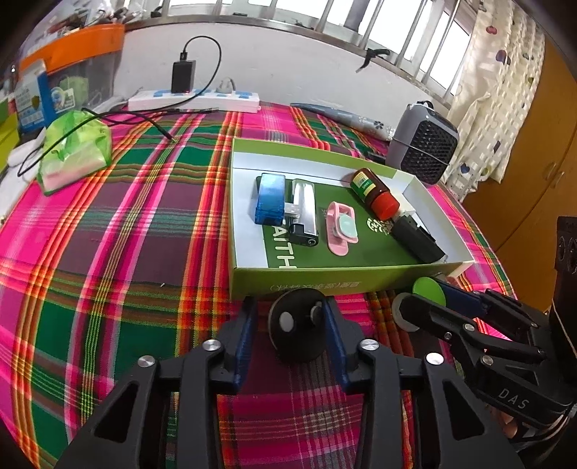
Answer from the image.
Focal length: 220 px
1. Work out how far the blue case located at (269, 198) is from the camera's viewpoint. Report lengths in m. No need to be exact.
Around 0.17 m
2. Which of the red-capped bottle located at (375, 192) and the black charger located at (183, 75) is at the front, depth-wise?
The red-capped bottle
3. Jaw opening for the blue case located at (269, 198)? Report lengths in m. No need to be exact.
Around 0.02 m
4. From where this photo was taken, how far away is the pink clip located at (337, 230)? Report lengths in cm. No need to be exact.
Around 16 cm
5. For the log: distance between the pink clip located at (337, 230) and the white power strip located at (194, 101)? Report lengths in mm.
Around 346 mm
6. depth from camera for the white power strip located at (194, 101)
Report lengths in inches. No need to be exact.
Around 12 in
